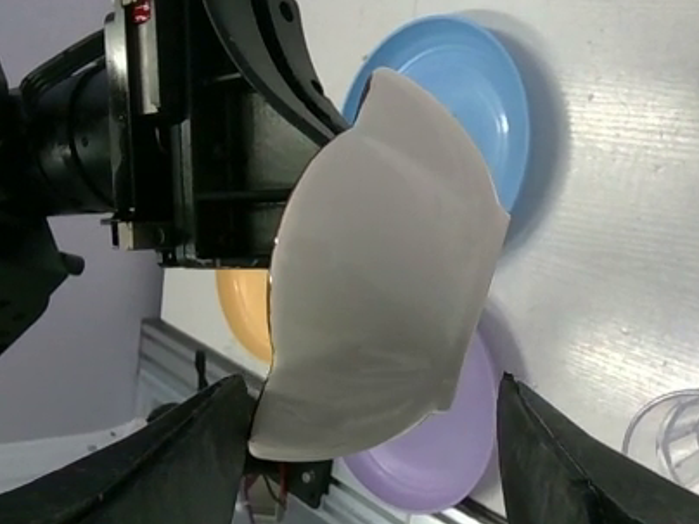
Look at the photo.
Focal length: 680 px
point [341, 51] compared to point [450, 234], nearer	Point [450, 234].
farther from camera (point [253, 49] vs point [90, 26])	Point [90, 26].
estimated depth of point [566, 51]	47.8 cm.
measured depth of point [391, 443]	59.6 cm.
